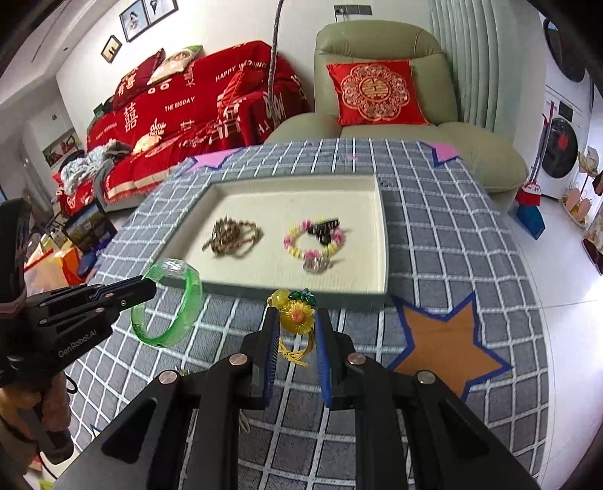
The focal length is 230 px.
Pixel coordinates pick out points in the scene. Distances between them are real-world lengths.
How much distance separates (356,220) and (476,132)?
32.70 inches

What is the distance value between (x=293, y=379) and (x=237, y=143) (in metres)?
0.987

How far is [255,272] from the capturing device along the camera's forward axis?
27.5cm

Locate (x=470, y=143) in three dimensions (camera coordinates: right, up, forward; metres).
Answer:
(0.627, 0.407, 0.577)

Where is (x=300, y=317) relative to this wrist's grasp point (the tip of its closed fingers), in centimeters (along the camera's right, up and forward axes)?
(0.2, 0.4, -0.7)

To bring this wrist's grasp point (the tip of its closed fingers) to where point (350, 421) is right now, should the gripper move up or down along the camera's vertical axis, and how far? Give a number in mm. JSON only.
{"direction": "down", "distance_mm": 100}

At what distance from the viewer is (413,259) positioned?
249mm

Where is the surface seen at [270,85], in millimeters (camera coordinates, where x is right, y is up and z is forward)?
(-97, 681, 729)

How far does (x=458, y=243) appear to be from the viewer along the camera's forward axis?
25.2 centimetres

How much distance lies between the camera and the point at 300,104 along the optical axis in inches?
50.59

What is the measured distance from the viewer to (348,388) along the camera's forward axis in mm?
65

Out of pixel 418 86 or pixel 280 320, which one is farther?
pixel 418 86

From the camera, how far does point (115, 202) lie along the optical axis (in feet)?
4.401

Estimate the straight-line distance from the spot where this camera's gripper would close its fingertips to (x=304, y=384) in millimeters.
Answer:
94

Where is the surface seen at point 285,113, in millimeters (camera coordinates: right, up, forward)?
(-52, 783, 1088)

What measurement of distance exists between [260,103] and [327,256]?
920 mm

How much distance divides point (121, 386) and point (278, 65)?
5.661ft

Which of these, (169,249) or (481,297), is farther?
(169,249)

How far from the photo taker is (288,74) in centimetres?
117.9

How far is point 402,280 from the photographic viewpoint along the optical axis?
23.3 centimetres

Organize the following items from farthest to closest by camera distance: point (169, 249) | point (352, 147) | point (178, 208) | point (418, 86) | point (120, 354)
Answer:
point (418, 86) > point (352, 147) > point (178, 208) > point (169, 249) > point (120, 354)

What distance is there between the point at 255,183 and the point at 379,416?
38.2 centimetres

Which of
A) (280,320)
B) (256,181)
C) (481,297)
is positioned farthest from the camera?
(256,181)

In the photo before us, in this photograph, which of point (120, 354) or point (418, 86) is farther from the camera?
point (418, 86)

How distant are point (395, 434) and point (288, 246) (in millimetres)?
251

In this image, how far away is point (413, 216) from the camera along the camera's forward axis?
11.56 inches

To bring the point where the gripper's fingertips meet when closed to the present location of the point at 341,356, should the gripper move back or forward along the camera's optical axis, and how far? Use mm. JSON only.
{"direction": "back", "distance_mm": 51}
